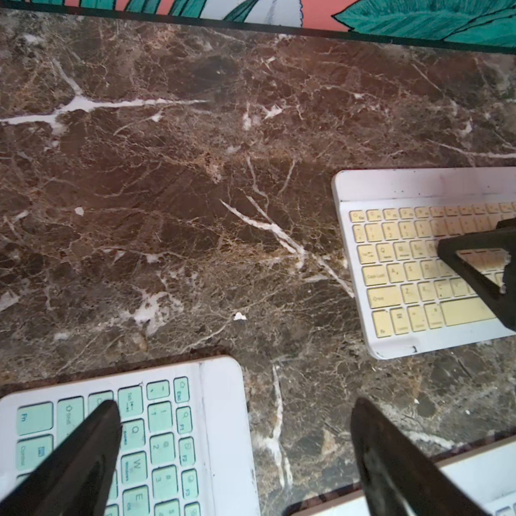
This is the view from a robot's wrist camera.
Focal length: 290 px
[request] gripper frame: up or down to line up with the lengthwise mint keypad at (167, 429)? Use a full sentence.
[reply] In the end effector's frame, pointing straight at the lengthwise mint keypad at (167, 429) requires the gripper to move down.
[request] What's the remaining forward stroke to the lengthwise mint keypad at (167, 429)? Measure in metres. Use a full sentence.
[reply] The axial distance from the jaws to the lengthwise mint keypad at (167, 429) is 0.051 m.
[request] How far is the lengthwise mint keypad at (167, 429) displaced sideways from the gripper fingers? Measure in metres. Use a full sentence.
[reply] The TCP must translate sideways to align with the lengthwise mint keypad at (167, 429), by 0.041 m left.
